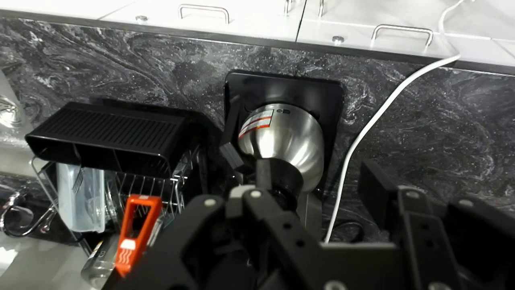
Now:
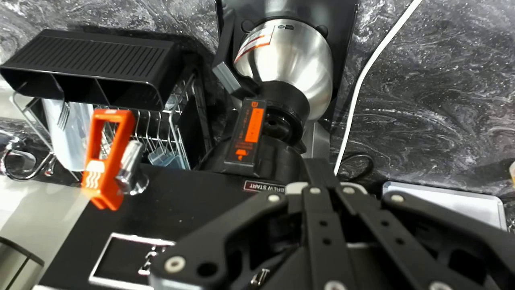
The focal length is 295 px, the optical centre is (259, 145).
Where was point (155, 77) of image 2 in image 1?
[167, 149]
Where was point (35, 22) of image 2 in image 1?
[60, 93]
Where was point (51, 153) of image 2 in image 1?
[50, 209]
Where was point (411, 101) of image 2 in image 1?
[395, 175]
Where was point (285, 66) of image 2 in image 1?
[282, 145]
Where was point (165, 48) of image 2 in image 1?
[176, 123]
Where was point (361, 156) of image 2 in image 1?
[352, 223]
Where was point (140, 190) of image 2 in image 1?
hidden
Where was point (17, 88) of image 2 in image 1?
[38, 153]
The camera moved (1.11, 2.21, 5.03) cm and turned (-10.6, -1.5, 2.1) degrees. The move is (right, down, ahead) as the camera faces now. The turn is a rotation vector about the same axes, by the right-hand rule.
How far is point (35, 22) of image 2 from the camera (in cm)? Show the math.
Match in image 1: (60, 93)
Lens distortion: small
Without the rotation = (60, 93) rotated by (10.6, 1.5, -2.1) degrees = (59, 43)
Parallax in x = 59 - 35 = 24 px
Pixels from centre = 59 - 259 = -200 px
Depth = (focal length × move right - pixels from centre × move ahead) / parallax = (295 × 1.11 - (-200) × 5.03) / 24 = (327.45 - (-1006)) / 24 = 1333.45 / 24 = 55.6 cm
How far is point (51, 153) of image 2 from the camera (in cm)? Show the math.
Match in image 1: (50, 209)
Lens distortion: small
Without the rotation = (50, 209) rotated by (10.6, 1.5, -2.1) degrees = (68, 160)
Parallax in x = 68 - 51 = 17 px
Pixels from centre = 68 - 259 = -191 px
Depth = (focal length × move right - pixels from centre × move ahead) / parallax = (295 × 1.11 - (-191) × 5.03) / 17 = (327.45 - (-960.73)) / 17 = 1288.18 / 17 = 75.8 cm
